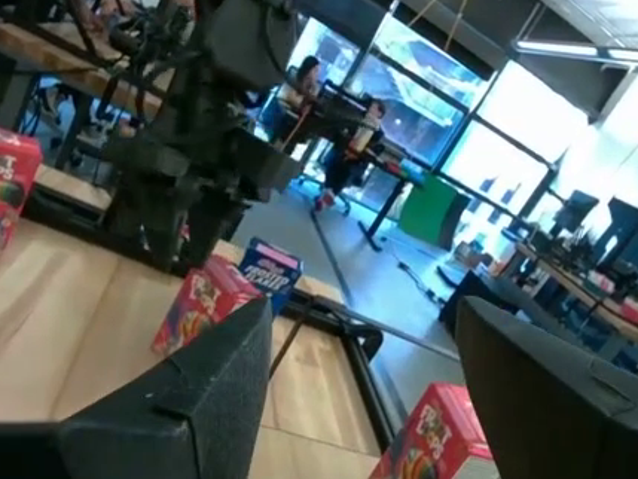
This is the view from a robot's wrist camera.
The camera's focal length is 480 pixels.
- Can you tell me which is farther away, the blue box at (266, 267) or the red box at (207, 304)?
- The blue box.
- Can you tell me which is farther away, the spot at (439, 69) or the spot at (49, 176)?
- The spot at (439, 69).
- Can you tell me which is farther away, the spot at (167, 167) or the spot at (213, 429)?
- The spot at (167, 167).
